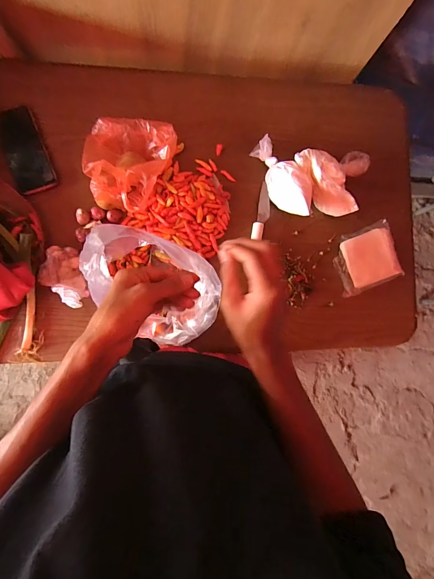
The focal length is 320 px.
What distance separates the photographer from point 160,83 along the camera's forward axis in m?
0.702

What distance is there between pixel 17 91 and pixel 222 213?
50.6 cm

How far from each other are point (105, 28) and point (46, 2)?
0.360ft

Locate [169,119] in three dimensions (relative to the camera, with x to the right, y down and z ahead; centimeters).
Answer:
(-10.0, -36.2, 68.4)

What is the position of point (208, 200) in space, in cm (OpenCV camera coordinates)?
(-1.7, -18.4, 66.7)

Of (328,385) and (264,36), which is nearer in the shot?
(264,36)

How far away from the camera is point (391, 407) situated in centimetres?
150.1

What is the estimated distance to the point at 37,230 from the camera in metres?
0.634

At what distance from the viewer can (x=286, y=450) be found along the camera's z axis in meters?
0.332

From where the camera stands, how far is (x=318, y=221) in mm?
720

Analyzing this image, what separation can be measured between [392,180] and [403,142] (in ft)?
0.275

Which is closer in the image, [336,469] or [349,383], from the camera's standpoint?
[336,469]

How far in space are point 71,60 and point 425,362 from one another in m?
1.798

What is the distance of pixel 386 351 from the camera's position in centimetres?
150.7

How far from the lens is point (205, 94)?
0.713 metres

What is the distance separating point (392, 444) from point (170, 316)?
1464mm

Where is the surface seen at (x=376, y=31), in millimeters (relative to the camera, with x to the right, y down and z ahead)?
(341, -554, 688)

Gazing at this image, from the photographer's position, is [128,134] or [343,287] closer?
[128,134]

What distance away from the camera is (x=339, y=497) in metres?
0.346

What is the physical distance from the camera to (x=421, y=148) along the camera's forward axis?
50.03 inches

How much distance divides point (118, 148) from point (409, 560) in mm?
1969

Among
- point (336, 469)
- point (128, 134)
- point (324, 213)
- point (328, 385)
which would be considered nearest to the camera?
point (336, 469)

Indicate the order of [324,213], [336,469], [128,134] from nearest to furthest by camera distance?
[336,469] < [128,134] < [324,213]
